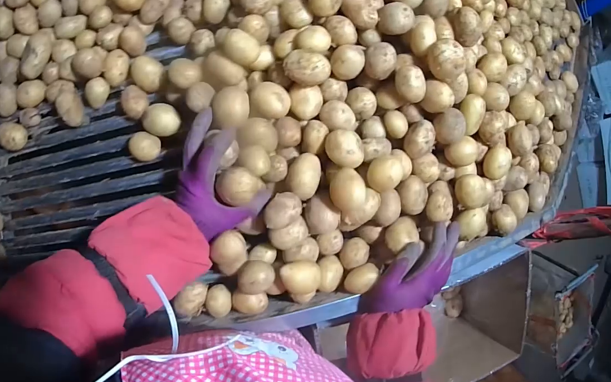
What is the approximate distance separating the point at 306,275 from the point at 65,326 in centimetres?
27.1

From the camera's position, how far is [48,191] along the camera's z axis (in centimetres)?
42.8

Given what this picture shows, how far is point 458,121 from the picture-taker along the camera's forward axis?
0.41m

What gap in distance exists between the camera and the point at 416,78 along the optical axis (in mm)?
383

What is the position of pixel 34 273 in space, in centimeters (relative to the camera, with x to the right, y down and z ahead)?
(-25.0, 9.0, 24.8)

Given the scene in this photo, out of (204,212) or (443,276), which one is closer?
(204,212)

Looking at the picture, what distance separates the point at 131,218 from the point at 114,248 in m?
0.05

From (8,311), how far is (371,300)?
40.9 cm

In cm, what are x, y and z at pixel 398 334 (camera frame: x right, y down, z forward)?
(12.0, 17.2, 38.3)

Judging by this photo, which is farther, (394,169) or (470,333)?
(470,333)

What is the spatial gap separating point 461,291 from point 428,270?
0.47 meters

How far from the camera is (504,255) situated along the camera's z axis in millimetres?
504

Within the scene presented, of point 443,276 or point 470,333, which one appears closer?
point 443,276

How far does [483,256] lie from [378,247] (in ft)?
0.64

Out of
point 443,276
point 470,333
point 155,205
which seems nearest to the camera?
point 155,205

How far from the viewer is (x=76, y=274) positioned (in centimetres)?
27.4

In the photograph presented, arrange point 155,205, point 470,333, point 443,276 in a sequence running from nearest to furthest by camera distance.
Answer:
point 155,205 < point 443,276 < point 470,333

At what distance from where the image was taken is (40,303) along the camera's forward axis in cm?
23.2

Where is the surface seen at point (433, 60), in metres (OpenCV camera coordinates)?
(0.162, -0.147, 0.373)

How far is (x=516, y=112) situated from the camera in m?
0.47

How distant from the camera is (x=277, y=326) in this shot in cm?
44.3

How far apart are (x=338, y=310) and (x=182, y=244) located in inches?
8.99

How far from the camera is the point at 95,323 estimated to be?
0.28 m
